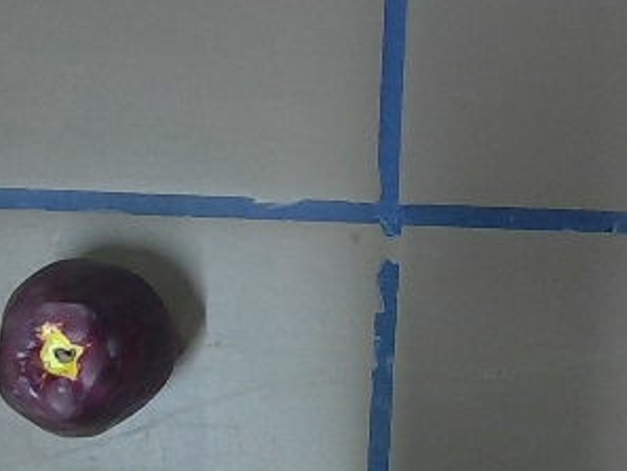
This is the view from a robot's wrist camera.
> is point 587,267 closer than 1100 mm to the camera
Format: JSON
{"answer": true}
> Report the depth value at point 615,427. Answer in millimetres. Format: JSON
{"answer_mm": 455}
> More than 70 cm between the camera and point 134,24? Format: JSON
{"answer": false}
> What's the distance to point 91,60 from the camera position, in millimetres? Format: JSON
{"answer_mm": 452}
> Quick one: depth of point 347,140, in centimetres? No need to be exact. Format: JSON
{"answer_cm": 45}
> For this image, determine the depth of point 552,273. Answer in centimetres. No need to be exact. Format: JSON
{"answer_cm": 45}
